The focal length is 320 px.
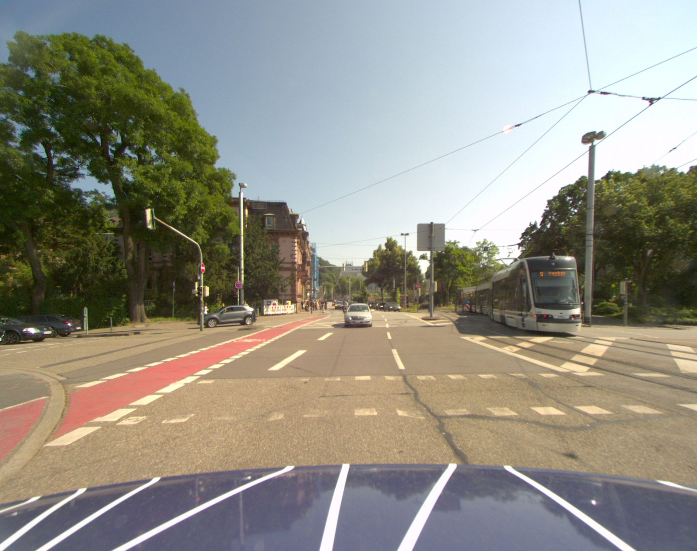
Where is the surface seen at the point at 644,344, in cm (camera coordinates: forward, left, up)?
(1218, -1153, -269)

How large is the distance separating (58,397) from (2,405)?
72 cm

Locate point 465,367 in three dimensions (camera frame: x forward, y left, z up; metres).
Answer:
(7.90, -3.00, -2.36)

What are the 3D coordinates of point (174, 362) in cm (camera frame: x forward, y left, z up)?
(925, 523, -262)

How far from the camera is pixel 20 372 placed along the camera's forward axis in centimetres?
827

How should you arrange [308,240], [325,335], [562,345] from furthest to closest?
[308,240] → [325,335] → [562,345]

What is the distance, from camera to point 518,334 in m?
16.3

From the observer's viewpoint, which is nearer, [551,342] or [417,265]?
[551,342]

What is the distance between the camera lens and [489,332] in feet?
56.0

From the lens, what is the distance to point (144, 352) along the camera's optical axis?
11.4 metres

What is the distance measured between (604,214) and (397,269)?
99.8 feet

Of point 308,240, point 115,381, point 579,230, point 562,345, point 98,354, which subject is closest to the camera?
point 115,381

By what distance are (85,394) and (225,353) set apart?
4.79 metres

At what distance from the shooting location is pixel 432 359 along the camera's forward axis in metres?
9.05

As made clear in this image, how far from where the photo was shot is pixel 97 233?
3653 centimetres

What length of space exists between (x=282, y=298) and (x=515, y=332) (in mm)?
27618

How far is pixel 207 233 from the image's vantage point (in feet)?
94.4

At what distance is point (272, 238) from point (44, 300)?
21638 mm

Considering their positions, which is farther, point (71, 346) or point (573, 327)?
point (71, 346)

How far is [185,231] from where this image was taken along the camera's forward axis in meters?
25.1

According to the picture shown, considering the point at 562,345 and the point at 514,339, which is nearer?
the point at 562,345

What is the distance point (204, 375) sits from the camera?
7361 millimetres

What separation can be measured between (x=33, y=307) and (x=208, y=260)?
12375 millimetres
